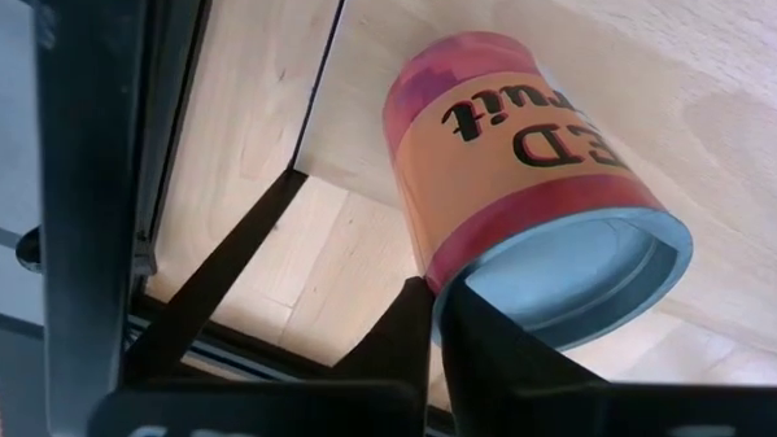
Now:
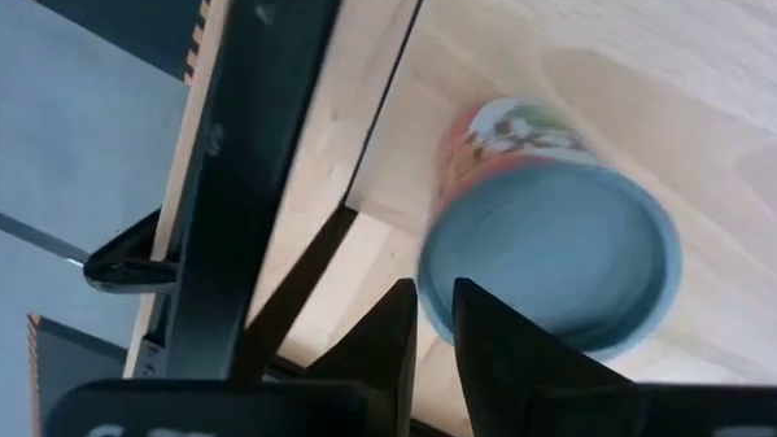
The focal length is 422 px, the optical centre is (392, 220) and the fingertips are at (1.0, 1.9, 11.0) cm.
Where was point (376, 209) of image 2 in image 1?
[330, 172]
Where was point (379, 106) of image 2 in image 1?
[321, 65]
